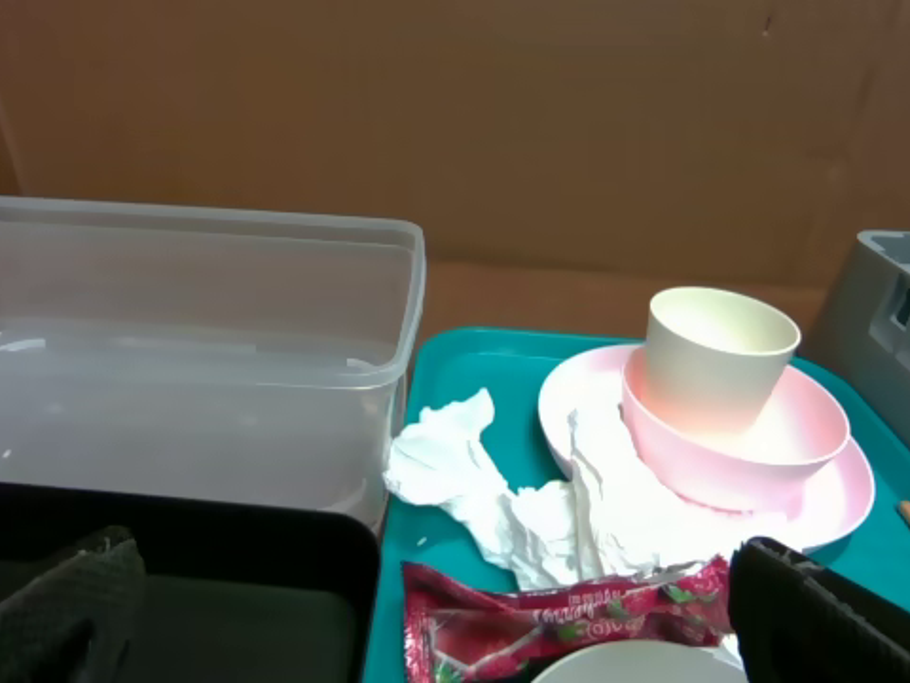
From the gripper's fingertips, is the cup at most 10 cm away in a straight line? no
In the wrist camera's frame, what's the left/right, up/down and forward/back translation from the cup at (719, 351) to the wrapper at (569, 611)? left 9.2 cm, down 9.1 cm and back 8.6 cm
